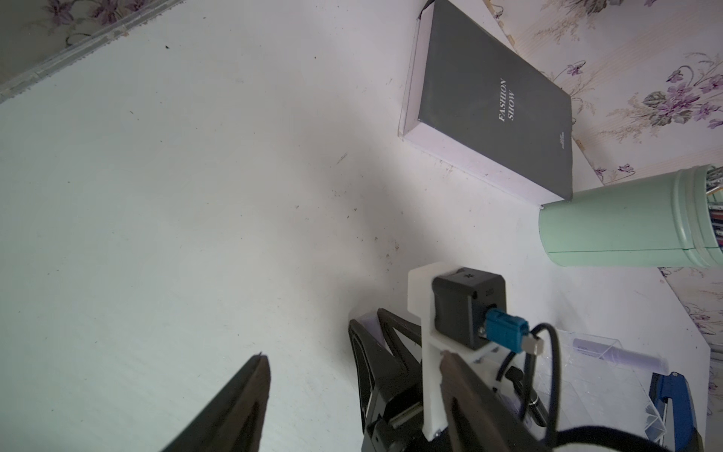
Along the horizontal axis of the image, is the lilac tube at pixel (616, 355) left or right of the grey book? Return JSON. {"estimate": "right"}
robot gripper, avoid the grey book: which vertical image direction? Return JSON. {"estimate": "down"}
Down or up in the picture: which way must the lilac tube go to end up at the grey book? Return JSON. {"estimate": "up"}
